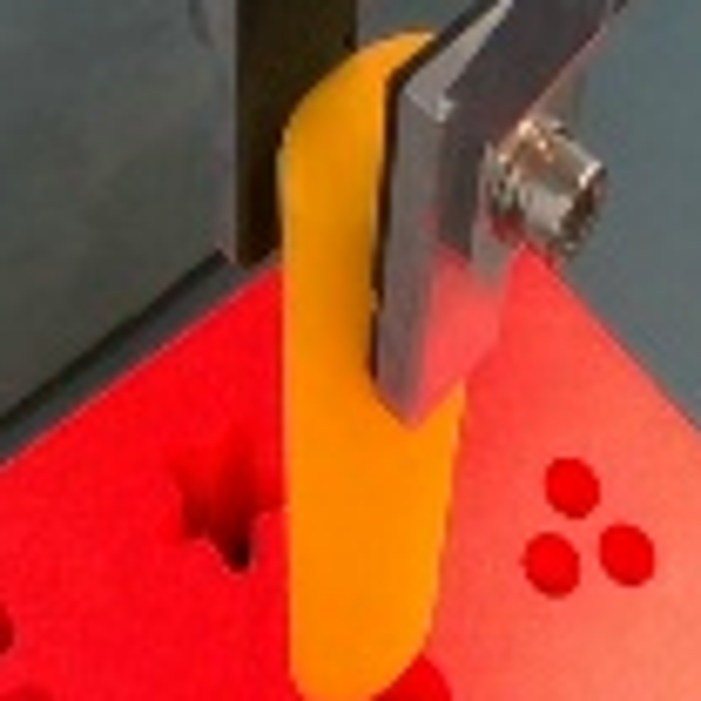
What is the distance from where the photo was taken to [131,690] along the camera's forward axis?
25.3 cm

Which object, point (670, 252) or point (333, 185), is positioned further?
point (670, 252)

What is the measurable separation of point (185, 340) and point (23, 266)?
7.6 centimetres

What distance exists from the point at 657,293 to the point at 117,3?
20.5 centimetres

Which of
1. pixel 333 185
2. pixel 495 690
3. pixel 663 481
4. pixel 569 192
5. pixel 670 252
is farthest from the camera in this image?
pixel 670 252

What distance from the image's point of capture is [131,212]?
0.368m

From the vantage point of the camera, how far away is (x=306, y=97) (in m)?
0.149

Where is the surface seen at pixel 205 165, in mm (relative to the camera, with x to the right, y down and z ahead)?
(-52, -49, 381)

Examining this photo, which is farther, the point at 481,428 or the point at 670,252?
the point at 670,252

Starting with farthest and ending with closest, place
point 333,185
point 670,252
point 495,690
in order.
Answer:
point 670,252 > point 495,690 > point 333,185

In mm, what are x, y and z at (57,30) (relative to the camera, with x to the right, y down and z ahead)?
(-97, -79, 353)

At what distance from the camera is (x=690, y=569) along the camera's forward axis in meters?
0.276

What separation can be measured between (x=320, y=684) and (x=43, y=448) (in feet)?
0.359

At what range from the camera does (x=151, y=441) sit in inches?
11.40

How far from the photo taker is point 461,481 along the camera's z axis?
287mm

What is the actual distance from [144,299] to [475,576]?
0.506ft

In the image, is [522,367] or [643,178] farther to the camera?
[643,178]

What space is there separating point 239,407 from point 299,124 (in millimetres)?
156

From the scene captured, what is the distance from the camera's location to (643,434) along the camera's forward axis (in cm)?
29.7

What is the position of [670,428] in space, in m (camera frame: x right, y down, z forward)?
(0.089, 0.017, 0.299)

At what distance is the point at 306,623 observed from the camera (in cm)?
20.5

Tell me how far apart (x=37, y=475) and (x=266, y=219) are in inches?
5.98

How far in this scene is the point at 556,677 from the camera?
260 mm
